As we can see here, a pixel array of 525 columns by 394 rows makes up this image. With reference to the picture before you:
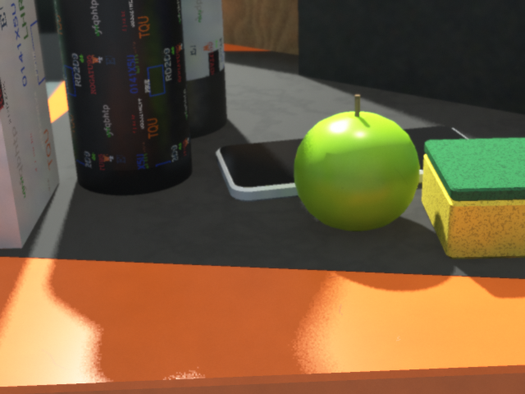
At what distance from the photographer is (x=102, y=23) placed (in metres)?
0.394

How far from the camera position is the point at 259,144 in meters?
0.480

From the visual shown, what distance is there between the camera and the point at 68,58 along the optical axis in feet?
1.353

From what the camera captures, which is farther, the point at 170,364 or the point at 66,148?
the point at 66,148

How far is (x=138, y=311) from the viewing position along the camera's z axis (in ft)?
1.043

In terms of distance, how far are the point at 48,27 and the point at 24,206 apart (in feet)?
11.986

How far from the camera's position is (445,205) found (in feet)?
1.151

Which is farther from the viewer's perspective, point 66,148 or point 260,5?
point 260,5

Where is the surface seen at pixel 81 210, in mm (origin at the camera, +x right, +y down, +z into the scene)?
(-97, 7, 414)

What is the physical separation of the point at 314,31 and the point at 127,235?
1.056 ft

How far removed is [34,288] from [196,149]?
0.605 feet

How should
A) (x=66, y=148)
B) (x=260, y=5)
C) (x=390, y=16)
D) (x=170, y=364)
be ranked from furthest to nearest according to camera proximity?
(x=260, y=5) > (x=390, y=16) > (x=66, y=148) > (x=170, y=364)

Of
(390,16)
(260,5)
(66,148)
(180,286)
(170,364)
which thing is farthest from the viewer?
(260,5)

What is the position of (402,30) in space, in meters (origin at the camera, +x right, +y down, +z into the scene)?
(0.106, -0.126, 0.589)

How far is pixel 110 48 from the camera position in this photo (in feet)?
1.309

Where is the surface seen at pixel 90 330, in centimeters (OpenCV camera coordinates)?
(-6.8, 5.3, 30.6)

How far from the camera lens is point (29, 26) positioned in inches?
15.82

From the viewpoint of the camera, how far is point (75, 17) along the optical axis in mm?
398

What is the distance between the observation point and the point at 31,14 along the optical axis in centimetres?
40.6

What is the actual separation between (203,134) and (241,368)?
26.7 centimetres

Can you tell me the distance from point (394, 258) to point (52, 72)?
3343 millimetres

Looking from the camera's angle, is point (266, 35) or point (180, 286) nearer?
point (180, 286)

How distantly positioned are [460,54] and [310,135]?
243 mm
